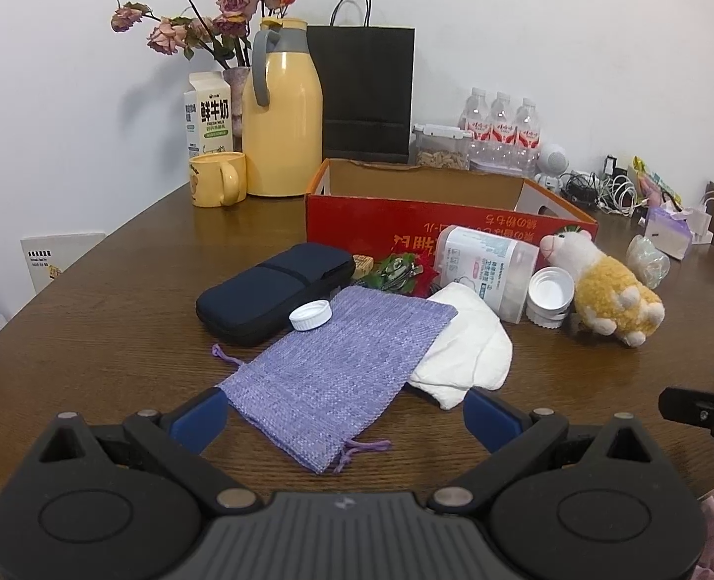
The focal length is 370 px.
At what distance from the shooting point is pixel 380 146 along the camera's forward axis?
0.689 meters

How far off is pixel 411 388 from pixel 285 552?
18.9cm

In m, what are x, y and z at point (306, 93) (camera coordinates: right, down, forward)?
(-0.079, -0.318, 0.535)

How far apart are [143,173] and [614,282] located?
3.232 feet

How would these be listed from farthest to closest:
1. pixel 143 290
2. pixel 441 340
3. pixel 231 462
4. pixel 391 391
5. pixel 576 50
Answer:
pixel 576 50 > pixel 143 290 > pixel 441 340 > pixel 391 391 > pixel 231 462

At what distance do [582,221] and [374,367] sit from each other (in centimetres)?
29.6

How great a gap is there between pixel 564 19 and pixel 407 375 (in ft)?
3.094

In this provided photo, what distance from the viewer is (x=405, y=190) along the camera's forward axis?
562mm

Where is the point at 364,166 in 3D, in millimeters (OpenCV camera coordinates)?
(12, -188, 545)

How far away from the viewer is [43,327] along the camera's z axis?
250 millimetres

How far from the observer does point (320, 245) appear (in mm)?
340

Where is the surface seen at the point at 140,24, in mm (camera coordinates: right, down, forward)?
(-525, -661, 616)

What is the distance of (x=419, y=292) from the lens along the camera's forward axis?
277mm

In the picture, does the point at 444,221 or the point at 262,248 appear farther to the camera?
the point at 262,248

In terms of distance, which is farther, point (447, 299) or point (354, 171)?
point (354, 171)

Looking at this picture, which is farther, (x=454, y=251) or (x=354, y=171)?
(x=354, y=171)

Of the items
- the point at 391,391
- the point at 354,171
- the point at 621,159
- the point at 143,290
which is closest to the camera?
the point at 391,391

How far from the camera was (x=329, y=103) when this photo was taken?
0.656 metres

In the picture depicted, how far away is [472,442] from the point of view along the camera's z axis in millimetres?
189

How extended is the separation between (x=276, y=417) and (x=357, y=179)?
43.8 centimetres

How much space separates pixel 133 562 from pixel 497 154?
85.8 cm

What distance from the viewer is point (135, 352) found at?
0.782ft

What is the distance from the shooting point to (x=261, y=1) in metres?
0.499
